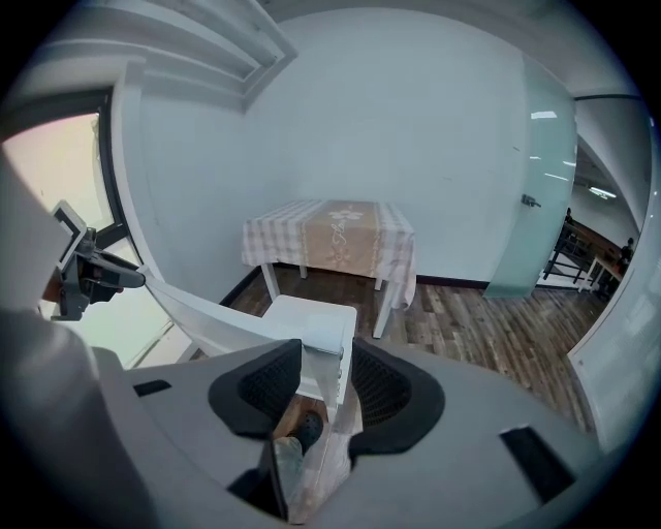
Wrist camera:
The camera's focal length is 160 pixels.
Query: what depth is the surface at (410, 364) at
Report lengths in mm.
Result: 66
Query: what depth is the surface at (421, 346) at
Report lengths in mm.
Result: 863
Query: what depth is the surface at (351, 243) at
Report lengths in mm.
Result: 635
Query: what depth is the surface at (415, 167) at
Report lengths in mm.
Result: 953
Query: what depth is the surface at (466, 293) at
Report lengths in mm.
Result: 1222
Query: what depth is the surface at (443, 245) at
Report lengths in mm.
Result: 1167
